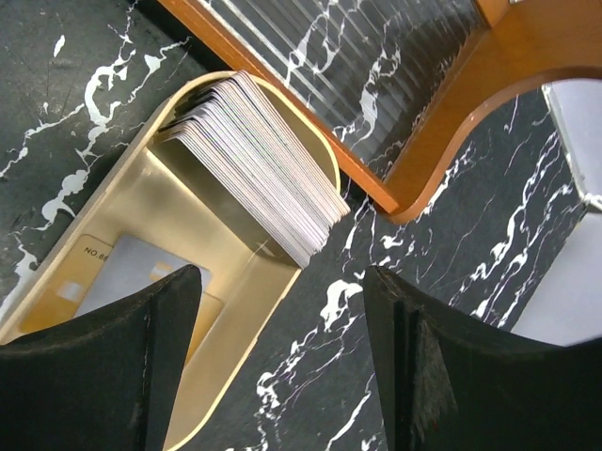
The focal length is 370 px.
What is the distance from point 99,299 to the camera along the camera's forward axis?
18.9 cm

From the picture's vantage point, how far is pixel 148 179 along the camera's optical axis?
0.623 feet

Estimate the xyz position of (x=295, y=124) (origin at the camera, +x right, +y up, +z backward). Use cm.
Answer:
(-0.3, 5.2, -18.4)

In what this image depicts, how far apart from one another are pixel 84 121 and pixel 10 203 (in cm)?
4.9

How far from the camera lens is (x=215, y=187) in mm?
168

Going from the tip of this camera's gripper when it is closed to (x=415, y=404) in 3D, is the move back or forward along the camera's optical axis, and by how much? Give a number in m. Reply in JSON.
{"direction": "back", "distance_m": 0.059}

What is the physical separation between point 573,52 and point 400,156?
115 mm

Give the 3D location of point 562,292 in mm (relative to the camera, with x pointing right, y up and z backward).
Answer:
(318, -78, -446)

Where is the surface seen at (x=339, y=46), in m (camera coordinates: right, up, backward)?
(0.024, 0.116, -0.234)

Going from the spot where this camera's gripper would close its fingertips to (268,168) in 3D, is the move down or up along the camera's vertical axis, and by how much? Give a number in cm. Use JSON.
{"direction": "up", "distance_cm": 4.3}

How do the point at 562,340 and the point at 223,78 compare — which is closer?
the point at 223,78

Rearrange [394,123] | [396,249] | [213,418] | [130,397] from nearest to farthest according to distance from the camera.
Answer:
[130,397] → [213,418] → [394,123] → [396,249]

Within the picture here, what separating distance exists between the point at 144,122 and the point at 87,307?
0.098m

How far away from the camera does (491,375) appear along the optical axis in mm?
54

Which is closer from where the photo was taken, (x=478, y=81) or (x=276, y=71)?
(x=276, y=71)

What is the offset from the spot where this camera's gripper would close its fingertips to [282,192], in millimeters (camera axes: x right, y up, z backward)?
(-1, 33, -19)

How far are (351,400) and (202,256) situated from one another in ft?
0.596

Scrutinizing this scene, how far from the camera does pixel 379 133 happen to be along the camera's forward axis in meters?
0.264

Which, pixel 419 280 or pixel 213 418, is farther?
pixel 419 280

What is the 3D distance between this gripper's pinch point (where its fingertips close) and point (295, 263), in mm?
36

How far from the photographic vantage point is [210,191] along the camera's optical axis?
190 mm

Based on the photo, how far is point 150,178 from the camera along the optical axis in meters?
0.191

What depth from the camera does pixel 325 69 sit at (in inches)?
9.17

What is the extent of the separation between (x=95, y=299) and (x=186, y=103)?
110 mm

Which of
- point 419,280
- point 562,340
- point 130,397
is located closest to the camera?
point 130,397

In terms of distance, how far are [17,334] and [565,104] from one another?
1.626ft

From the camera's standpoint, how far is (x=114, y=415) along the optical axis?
0.077 metres
